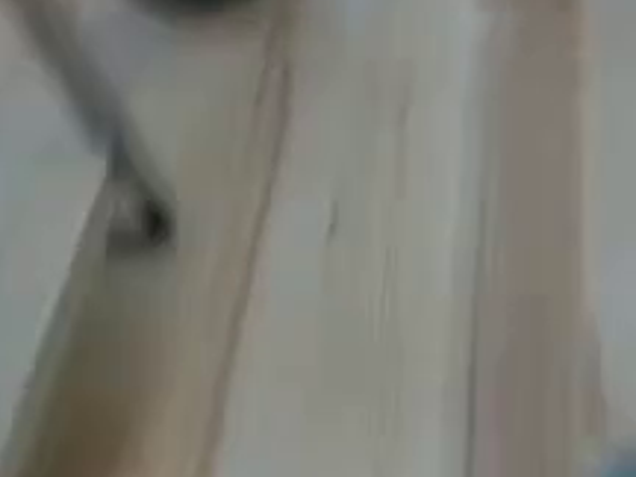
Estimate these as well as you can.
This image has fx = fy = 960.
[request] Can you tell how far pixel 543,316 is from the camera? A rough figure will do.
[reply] approximately 29 centimeters
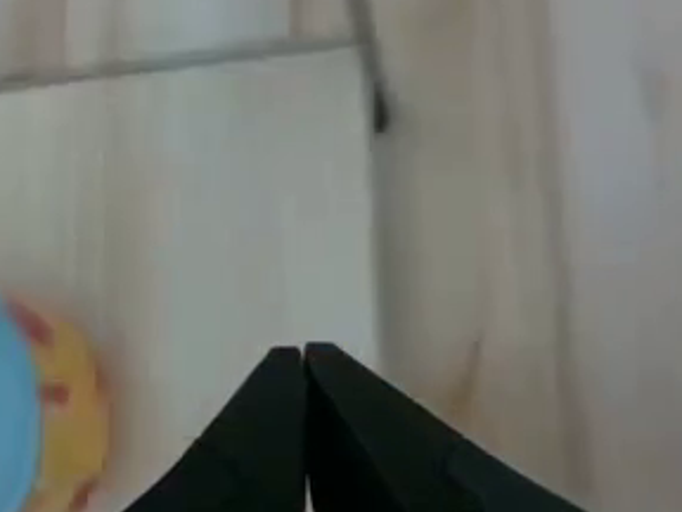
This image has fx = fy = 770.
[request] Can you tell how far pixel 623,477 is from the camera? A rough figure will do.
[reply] approximately 20 centimeters
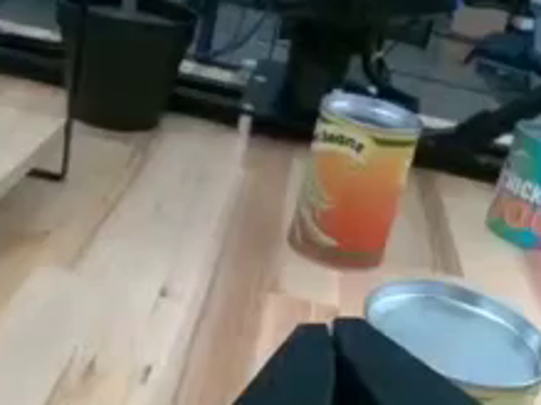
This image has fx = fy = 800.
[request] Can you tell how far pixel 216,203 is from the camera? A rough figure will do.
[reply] approximately 58 centimeters
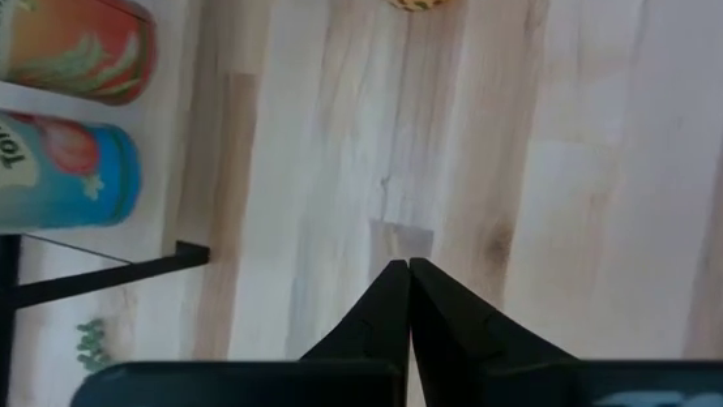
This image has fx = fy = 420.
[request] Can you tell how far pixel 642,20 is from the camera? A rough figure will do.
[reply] approximately 21 centimeters
